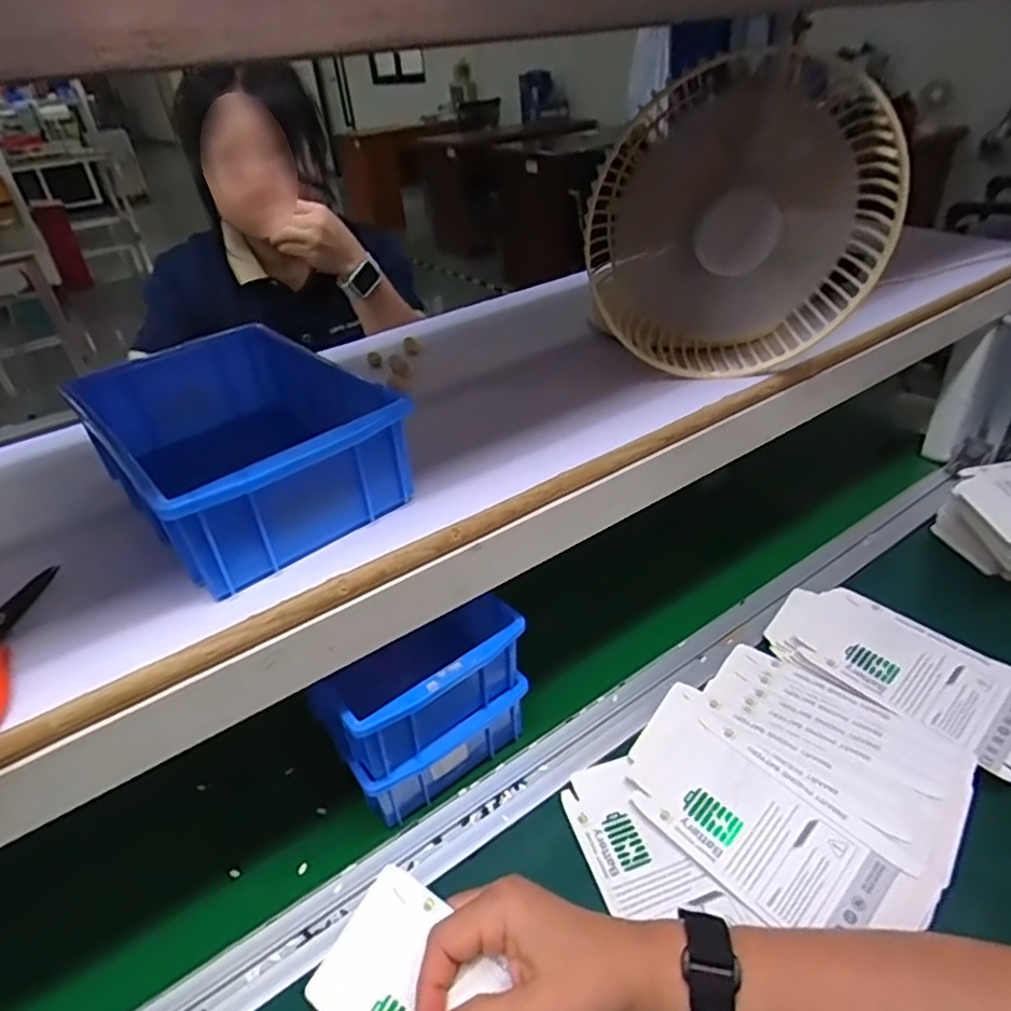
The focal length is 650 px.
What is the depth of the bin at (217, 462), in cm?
38.4
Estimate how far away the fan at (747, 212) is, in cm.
46.7
